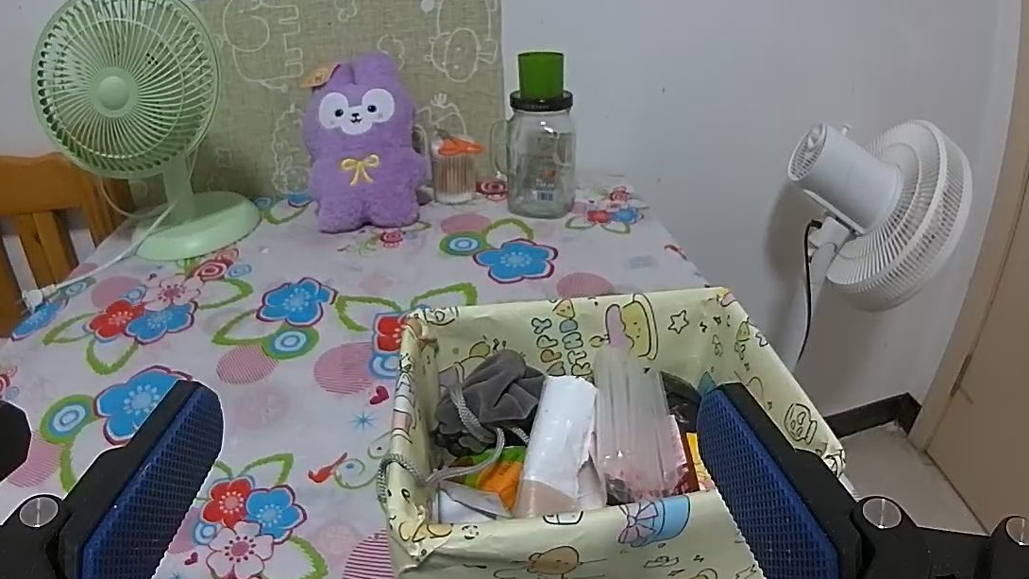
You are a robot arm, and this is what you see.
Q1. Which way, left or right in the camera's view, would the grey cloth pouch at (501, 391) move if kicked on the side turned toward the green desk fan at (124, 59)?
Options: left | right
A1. right

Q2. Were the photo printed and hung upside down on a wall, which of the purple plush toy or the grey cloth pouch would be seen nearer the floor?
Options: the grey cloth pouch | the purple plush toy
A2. the purple plush toy

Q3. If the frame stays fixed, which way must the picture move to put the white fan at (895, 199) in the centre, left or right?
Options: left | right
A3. left

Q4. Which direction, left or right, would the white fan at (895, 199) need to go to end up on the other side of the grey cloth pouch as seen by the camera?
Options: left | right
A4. left

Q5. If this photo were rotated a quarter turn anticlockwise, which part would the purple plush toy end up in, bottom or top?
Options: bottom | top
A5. bottom

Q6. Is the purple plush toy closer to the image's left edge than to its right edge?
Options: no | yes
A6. yes

